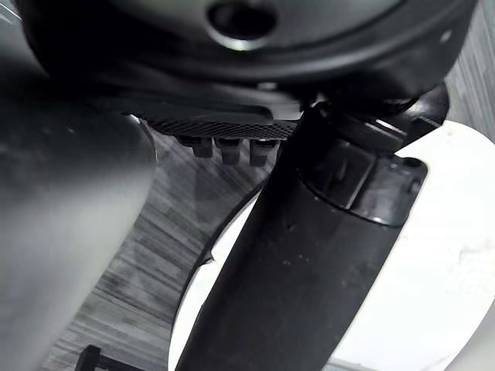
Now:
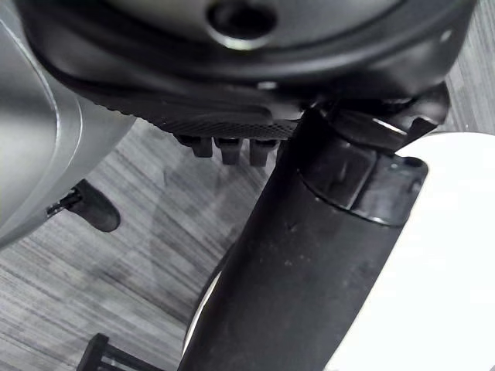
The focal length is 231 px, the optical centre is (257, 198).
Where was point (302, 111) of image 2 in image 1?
on the gripper
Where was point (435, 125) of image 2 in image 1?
on the gripper
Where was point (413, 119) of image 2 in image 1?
on the gripper
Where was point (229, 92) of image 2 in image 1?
on the gripper
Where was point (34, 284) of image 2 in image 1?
hidden
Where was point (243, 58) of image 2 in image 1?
on the gripper
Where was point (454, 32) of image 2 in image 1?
on the gripper
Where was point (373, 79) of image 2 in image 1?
on the gripper
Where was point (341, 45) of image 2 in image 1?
on the gripper
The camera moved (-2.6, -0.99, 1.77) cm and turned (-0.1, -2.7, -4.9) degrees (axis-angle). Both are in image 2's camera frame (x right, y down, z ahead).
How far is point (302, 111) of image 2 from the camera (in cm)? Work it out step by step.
Match in image 1: it moves with the camera, so can't triangulate
Estimated depth ≈ 6.2 cm
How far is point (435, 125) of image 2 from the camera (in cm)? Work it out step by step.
Match in image 1: it moves with the camera, so can't triangulate
Estimated depth ≈ 6.3 cm
